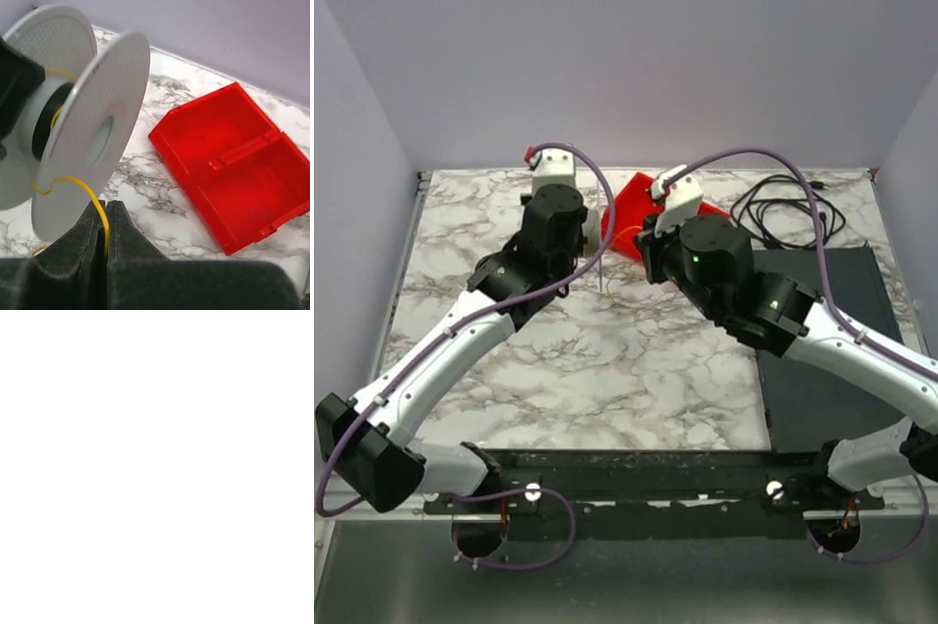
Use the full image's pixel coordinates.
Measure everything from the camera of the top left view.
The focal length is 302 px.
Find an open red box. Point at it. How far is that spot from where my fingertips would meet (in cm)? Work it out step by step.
Where the fingertips would meet: at (107, 208), depth ≈ 14.9 cm
Open red box: at (233, 167), depth ≈ 48.4 cm
Forward = object depth - fingertip depth = 48.4 - 14.9 = 33.5 cm
Right of the fingertips ≈ 18.9 cm
Down from the fingertips ≈ -2.2 cm
Total distance = sqrt(forward^2 + right^2 + down^2) = sqrt(33.5^2 + 18.9^2 + (-2.2)^2) = 38.5 cm
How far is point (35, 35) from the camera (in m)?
0.227
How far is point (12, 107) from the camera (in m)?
0.210
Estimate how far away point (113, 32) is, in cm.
72.7
